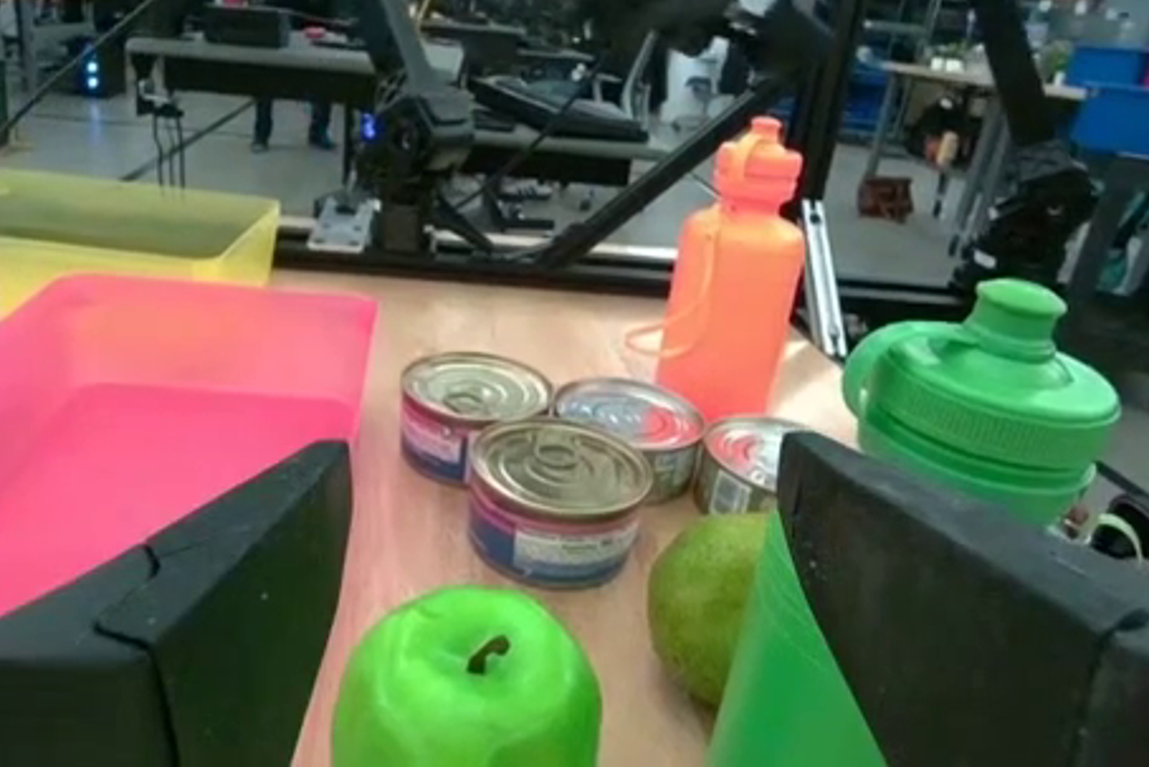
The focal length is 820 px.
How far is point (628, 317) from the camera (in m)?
0.709
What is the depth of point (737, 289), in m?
0.467
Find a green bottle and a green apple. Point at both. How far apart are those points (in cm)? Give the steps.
Green bottle: at (983, 411), depth: about 17.0 cm
Green apple: at (466, 687), depth: about 21.8 cm
Gap in the image plane: about 13.5 cm
Depth gap = 21.8 - 17.0 = 4.8 cm
Distance = sqrt(gap in the image plane^2 + depth gap^2) = sqrt(13.5^2 + 4.8^2) = 14.3 cm
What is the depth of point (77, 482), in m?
0.402
